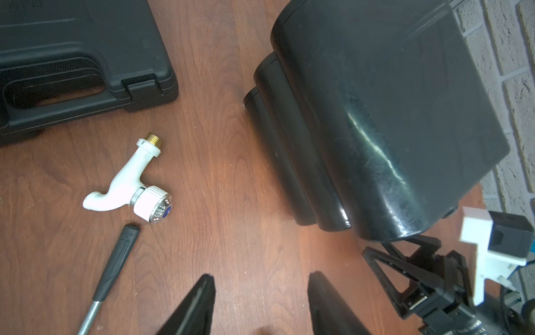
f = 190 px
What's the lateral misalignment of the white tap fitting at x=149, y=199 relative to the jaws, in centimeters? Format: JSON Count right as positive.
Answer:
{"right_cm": -13.2}
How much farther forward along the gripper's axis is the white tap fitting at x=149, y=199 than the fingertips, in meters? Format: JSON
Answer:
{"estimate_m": 0.117}
